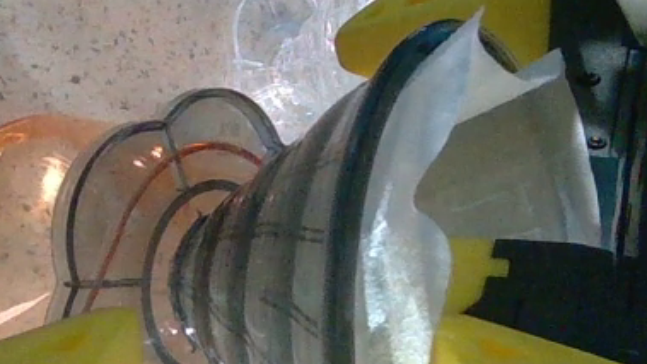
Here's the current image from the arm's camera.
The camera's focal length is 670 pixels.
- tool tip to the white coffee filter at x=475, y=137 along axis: 4 centimetres
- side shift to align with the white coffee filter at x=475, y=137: right: 4 centimetres
